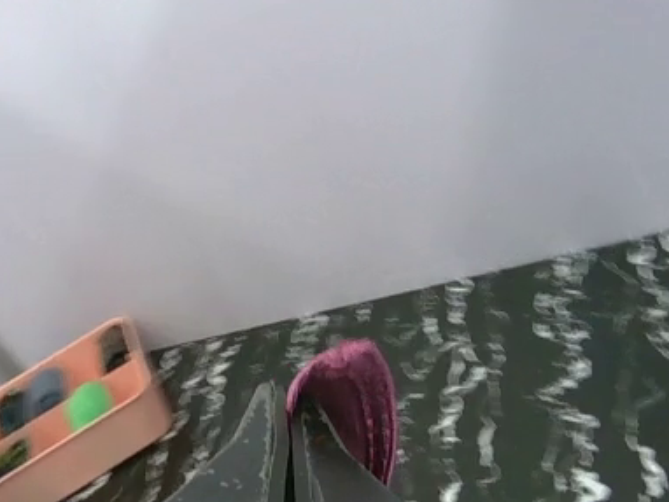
1. Let me know the depth of the spot at pixel (32,207).
94.2 centimeters.
2. How far into the scene is the spot at pixel (163,25), counting from the camera?
77.1 centimeters.
3. Tell me how far into the scene the spot at pixel (65,205) sits, measured from the camera.
93.3 centimeters.
4. i need the depth for the spot at pixel (114,170)
89.0 centimeters.
5. Depth estimate for the spot at pixel (151,95), please.
82.2 centimeters.
6. Next, the distance between the spot at pixel (65,205) and the spot at pixel (163,25).
30.5 centimeters.
